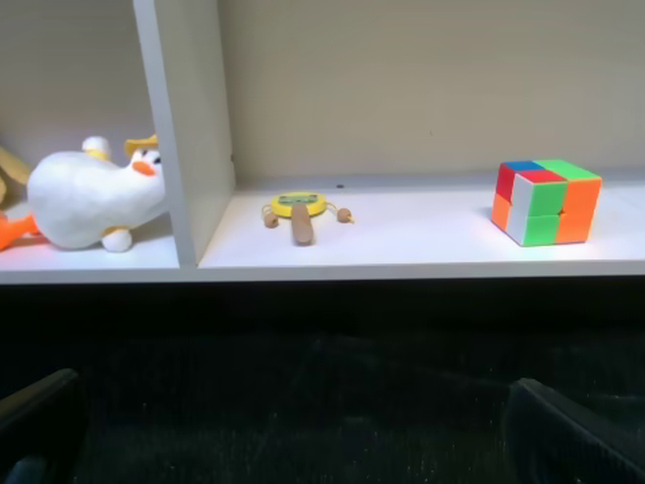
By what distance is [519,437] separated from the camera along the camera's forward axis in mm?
94

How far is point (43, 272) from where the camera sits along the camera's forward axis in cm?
30.8

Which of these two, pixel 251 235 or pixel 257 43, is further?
pixel 257 43

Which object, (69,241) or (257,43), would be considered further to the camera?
(257,43)

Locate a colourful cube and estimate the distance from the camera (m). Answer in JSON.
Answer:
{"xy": [546, 202], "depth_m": 0.315}

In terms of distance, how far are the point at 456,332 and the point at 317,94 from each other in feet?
0.86

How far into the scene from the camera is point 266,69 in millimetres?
431

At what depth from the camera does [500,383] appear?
319mm

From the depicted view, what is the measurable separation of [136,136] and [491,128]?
36.9 cm

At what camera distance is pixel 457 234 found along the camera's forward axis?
357mm

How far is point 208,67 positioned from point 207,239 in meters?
0.14

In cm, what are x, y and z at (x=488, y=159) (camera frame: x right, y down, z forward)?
(17.8, -8.9, 48.6)

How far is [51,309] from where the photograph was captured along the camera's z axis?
41.7 cm

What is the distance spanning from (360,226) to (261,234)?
0.08m

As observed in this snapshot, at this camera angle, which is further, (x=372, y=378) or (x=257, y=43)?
(x=257, y=43)

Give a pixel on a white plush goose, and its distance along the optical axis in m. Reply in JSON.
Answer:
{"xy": [89, 199], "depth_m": 0.312}

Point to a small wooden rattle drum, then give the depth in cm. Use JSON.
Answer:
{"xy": [298, 213], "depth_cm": 38.0}

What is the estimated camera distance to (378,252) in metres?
0.33

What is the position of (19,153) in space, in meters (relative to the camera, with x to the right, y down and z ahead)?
(-0.318, -0.093, 0.441)

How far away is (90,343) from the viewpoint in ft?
1.22
